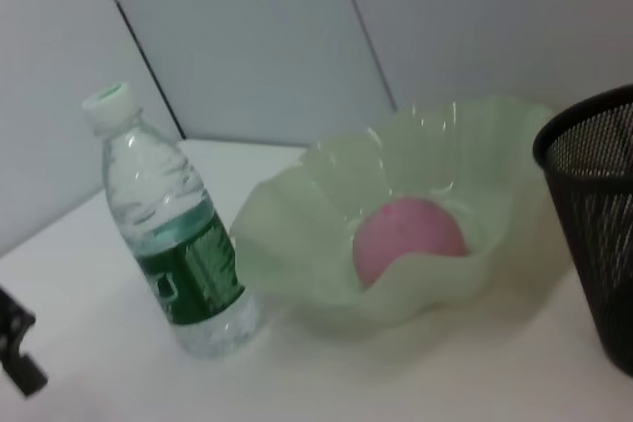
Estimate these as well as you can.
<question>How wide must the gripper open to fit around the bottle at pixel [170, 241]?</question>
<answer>It's about 5.8 cm across.</answer>
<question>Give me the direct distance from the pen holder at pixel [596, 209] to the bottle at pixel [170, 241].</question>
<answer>Looks like 24.1 cm.</answer>
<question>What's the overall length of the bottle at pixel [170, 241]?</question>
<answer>I'd put the bottle at pixel [170, 241] at 17.9 cm.</answer>
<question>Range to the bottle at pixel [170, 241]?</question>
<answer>The camera is 45.2 cm from the bottle at pixel [170, 241].</answer>
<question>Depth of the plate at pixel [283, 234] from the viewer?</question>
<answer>About 51.5 cm from the camera.</answer>
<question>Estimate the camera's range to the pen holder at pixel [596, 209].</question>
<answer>29.5 cm or so.</answer>
